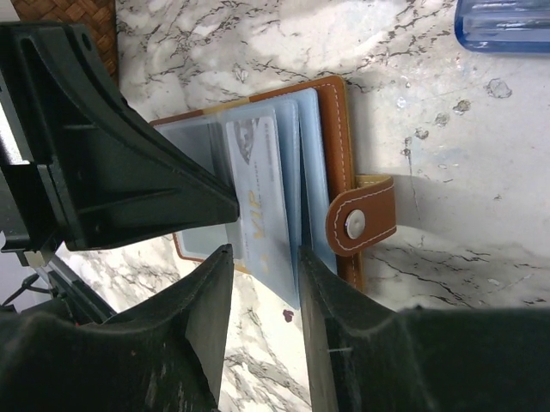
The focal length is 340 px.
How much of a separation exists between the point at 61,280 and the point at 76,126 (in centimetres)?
47.4

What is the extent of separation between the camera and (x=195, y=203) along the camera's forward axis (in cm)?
18.1

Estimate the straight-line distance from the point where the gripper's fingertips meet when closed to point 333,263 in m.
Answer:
0.031

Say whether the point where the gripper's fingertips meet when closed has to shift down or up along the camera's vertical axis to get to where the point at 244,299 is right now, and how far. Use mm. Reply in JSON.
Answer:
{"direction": "down", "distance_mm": 42}

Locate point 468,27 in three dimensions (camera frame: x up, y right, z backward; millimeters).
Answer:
(52, 55, -96)

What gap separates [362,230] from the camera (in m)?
0.123

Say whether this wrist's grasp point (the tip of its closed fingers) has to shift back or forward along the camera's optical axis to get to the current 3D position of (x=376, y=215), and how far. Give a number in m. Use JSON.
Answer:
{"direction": "back", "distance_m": 0.022}

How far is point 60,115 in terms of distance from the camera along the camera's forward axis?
141 mm

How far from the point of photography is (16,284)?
0.716 meters

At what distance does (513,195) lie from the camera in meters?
0.113

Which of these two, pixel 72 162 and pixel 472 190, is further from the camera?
pixel 72 162

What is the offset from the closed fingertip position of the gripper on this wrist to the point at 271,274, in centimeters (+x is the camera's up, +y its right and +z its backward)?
(-1.5, 0.3, -2.7)

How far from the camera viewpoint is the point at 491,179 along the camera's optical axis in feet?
0.381

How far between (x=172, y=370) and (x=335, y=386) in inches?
1.26

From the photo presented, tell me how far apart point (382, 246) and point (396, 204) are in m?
0.021

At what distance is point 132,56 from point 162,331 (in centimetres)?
24.3

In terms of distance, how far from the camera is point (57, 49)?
0.424ft

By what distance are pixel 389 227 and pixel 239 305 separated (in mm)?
138

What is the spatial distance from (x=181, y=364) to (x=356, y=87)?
121mm

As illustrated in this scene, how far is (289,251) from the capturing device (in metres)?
0.159

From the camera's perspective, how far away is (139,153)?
0.510 ft

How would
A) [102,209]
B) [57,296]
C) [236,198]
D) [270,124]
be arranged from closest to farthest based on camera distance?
[270,124] < [102,209] < [236,198] < [57,296]

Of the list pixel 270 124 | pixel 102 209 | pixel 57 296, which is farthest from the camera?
pixel 57 296

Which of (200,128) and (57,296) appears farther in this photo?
(57,296)

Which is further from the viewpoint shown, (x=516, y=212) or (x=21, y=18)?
(x=21, y=18)

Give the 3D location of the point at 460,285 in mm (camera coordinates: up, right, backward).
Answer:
(-30, 72, -132)

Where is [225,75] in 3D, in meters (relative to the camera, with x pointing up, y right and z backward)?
(0.074, -0.029, -0.188)
